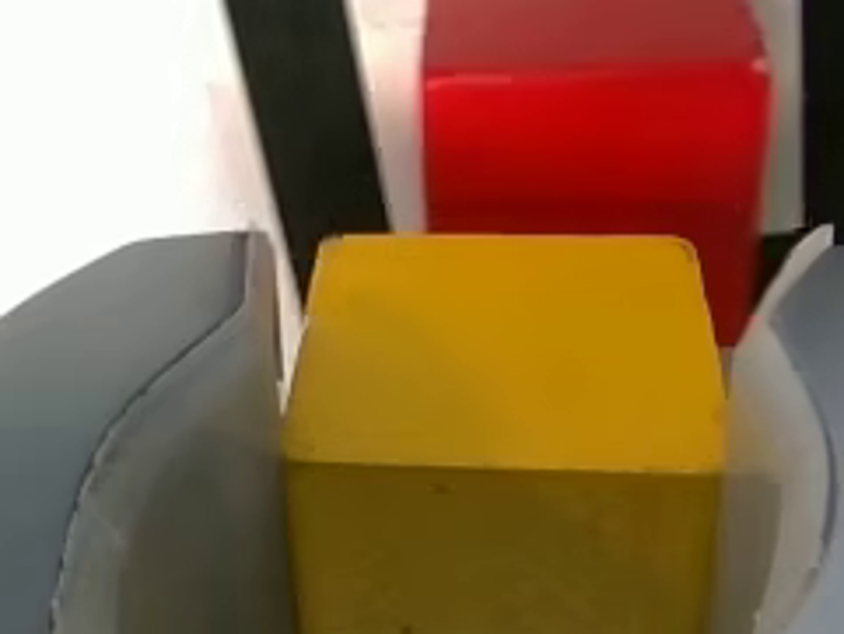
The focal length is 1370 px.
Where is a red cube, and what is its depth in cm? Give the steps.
Location: (597, 138)
Opposite edges: (422, 145), (768, 145)
Size in the image = 768 - 422 = 346 px
Real size ~ 4.0 cm
Distance from the camera = focal length * real size / size in the image = 1370 * 4.0 / 346 = 15.8 cm
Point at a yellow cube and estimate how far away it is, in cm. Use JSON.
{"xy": [506, 499], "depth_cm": 11.7}
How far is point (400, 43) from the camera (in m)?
0.199
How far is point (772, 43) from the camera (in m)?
0.192
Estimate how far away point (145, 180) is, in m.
0.217
